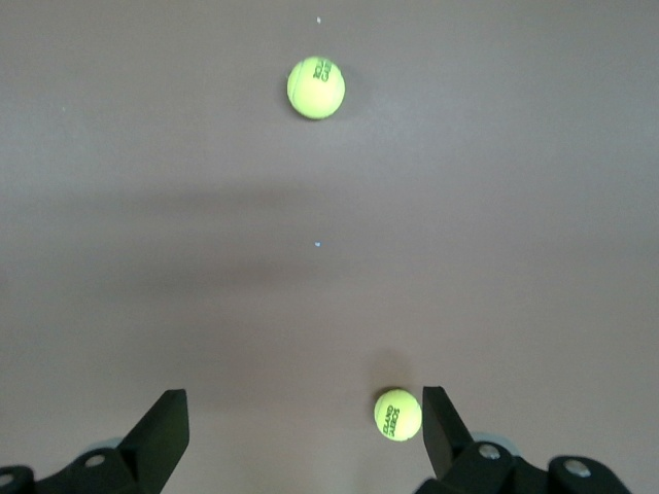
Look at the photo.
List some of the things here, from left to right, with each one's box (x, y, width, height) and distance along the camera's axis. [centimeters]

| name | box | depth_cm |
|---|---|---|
| yellow tennis ball | [287, 57, 58, 62] | 45.0 |
| yellow tennis ball | [374, 389, 48, 53] | 55.3 |

